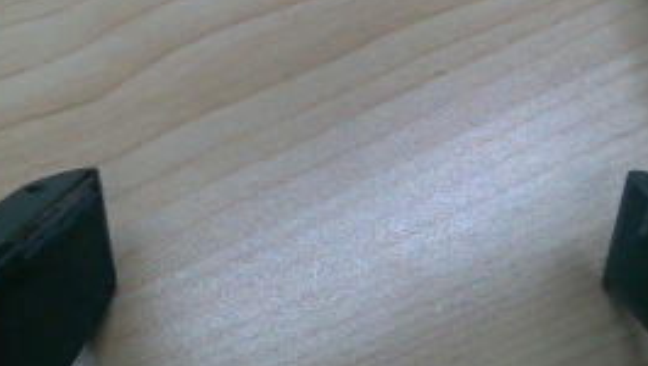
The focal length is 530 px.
(1) Can you see whether point (252,342) or point (237,25) is farther from the camera?
[A] point (252,342)
[B] point (237,25)
Solution: [B] point (237,25)
(2) What's the range from the camera to point (171,247)?
[A] 4.7 cm
[B] 10.2 cm
Solution: [B] 10.2 cm
(3) Using depth, how far is point (171,247) from point (473,157)?
[A] 6.4 cm
[B] 4.0 cm
[C] 2.5 cm
[D] 10.2 cm
Solution: [A] 6.4 cm
(4) Estimate how far from the lens point (71,145) is.
[A] 5.5 cm
[B] 1.4 cm
[C] 2.7 cm
[D] 11.0 cm
Solution: [D] 11.0 cm
(5) How far apart are point (71,145) and point (252,342) in real space, point to point?
[A] 10.8 cm
[B] 5.6 cm
Solution: [B] 5.6 cm
